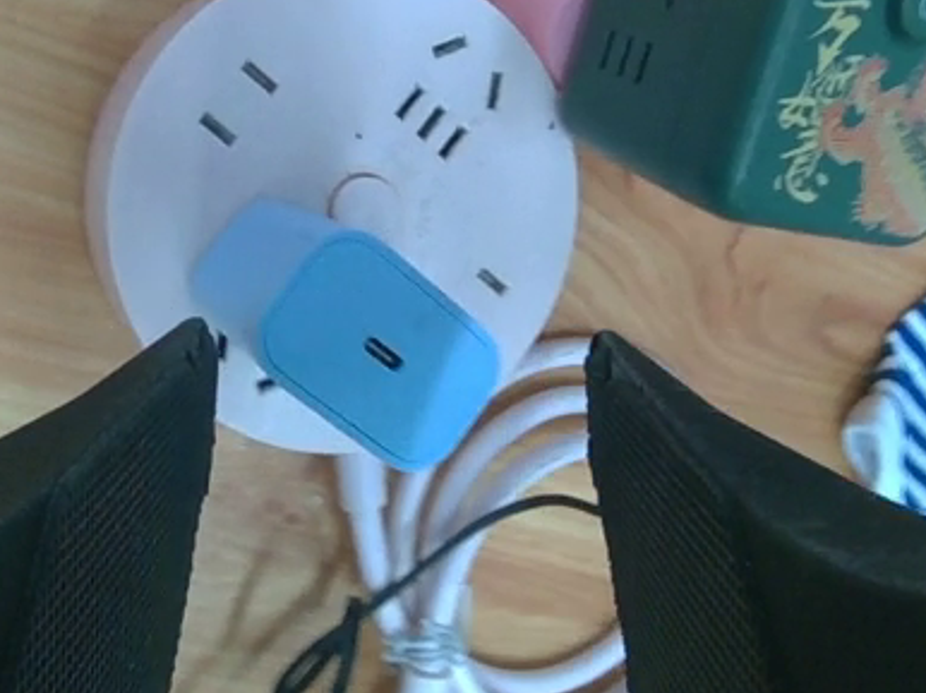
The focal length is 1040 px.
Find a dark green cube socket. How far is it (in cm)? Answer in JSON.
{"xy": [783, 80], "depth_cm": 17.0}
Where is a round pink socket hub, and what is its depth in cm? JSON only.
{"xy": [325, 106], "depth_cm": 20.1}
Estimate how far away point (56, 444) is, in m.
0.100
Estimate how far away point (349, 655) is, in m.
0.240
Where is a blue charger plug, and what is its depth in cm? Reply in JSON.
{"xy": [349, 339], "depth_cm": 16.3}
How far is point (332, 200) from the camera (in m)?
0.204
